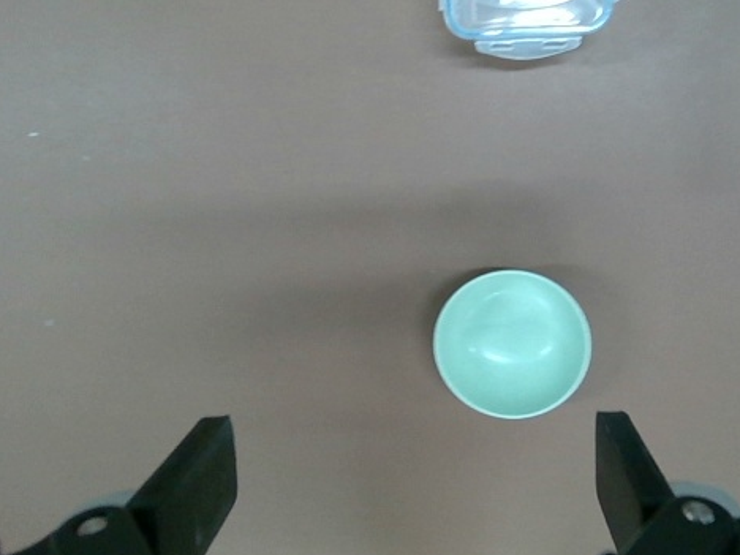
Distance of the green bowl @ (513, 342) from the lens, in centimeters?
The depth is 57.2 cm.
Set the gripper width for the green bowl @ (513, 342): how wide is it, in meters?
It measures about 0.139 m.
